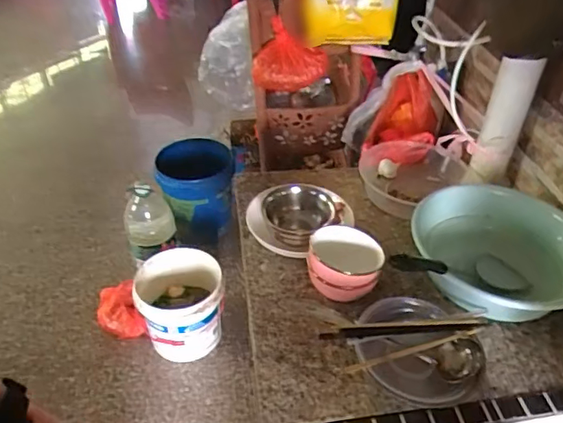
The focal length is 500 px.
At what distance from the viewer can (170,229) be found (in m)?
1.755

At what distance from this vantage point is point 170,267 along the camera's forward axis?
5.119 feet

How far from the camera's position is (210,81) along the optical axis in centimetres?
136.5

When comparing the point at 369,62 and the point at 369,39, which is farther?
the point at 369,62

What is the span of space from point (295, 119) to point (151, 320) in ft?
2.330

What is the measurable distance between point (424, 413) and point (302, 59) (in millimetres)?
820

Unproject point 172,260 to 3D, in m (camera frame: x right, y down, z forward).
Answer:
(-0.341, 0.153, 1.582)

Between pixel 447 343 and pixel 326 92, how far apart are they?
1.081 m

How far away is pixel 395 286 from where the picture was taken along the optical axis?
0.884 m

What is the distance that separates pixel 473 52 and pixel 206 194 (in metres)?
1.066

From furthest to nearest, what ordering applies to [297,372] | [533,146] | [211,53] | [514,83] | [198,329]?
[198,329] → [211,53] → [533,146] → [514,83] → [297,372]

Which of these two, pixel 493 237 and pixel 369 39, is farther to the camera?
pixel 369 39

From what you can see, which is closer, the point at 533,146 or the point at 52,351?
the point at 533,146

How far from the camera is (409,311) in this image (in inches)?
31.06

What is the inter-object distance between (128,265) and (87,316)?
227mm

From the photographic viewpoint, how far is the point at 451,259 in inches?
37.56

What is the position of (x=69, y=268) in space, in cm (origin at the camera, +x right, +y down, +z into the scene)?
(-79.9, 21.4, 191.1)

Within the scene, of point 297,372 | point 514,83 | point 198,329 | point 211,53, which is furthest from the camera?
point 198,329

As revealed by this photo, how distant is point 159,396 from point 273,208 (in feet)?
2.833

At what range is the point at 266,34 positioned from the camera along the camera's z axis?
127.7cm

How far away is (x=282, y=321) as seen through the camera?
0.821 meters

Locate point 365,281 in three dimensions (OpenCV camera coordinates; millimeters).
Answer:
(132, 109, 778)

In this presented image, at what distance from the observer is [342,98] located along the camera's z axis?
1.591 metres
